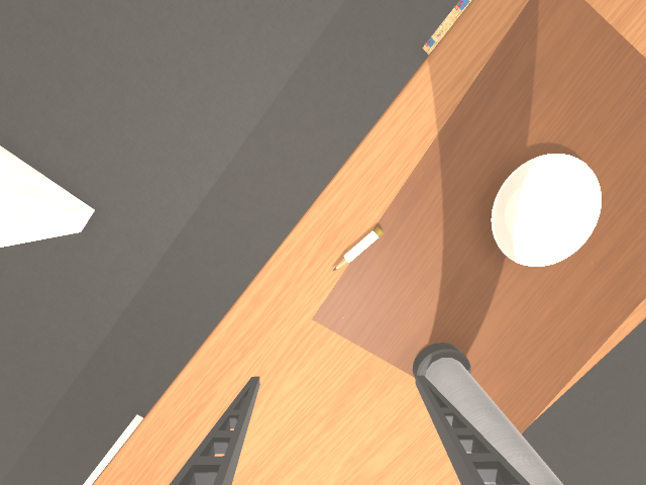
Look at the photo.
Input: What's the range from the camera to the plate at pixel (546, 209)? Round it.
Output: Around 38 cm.
Input: Please estimate how far the plate at pixel (546, 209) lies from the spot at (8, 21). Round it.
Output: Around 173 cm.
Input: From the marker at pixel (359, 248), how far is the spot at (599, 377)? Round it.
Output: Around 185 cm.
Input: Which is the more distant of the marker at pixel (359, 248) and the spot at (28, 391)?
Output: The spot at (28, 391).
Input: Estimate how far the spot at (28, 391) lies from the spot at (332, 241) in the physical scene. Round it.
Output: Around 180 cm.
Input: Could you estimate how far the spot at (382, 223) is from the camera? Round it.
Output: Around 38 cm.
Input: dist the spot at (192, 205) to the spot at (382, 223)? Round it.
Output: Around 96 cm.
Input: Quick one: depth of the spot at (599, 377)? Round it.
Output: Around 136 cm.
